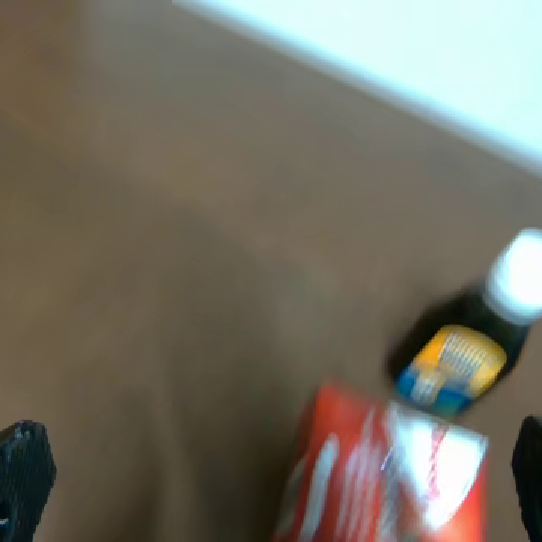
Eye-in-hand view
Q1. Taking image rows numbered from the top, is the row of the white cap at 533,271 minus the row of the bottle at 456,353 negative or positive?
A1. Negative.

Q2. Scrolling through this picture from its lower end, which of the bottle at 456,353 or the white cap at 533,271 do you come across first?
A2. The bottle.

